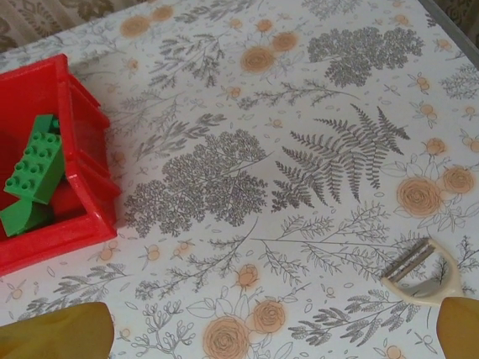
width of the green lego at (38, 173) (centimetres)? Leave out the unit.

3.8

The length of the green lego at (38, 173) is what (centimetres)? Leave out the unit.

6.2

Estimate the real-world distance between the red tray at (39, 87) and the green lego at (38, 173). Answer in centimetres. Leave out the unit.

9.9

